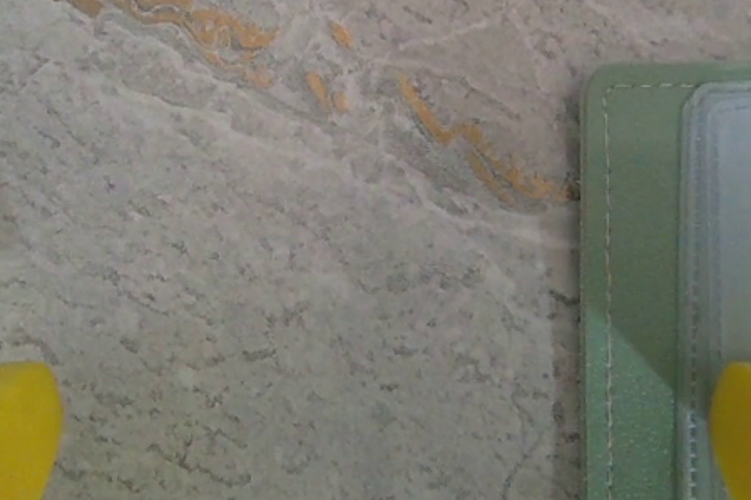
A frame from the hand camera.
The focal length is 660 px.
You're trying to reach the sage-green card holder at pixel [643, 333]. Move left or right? Pretty sure it's right.
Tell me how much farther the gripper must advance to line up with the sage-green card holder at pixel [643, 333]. 1.0 centimetres along the approach axis.
